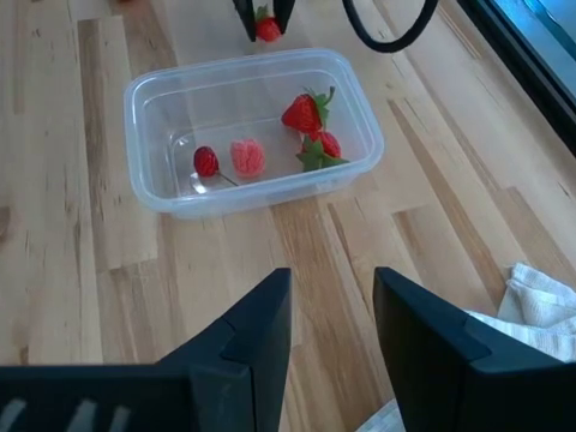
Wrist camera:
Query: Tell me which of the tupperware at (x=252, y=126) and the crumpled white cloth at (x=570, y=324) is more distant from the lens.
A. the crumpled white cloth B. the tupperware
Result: B
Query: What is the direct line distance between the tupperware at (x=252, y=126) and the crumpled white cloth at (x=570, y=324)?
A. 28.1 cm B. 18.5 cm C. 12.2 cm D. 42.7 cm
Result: A
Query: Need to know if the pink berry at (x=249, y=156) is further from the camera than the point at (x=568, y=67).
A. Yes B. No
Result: B
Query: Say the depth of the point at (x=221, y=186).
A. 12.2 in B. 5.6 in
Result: A
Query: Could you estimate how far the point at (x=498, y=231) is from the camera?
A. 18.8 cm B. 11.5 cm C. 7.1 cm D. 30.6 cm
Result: D
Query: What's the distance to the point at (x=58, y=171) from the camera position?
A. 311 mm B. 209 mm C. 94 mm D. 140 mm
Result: A
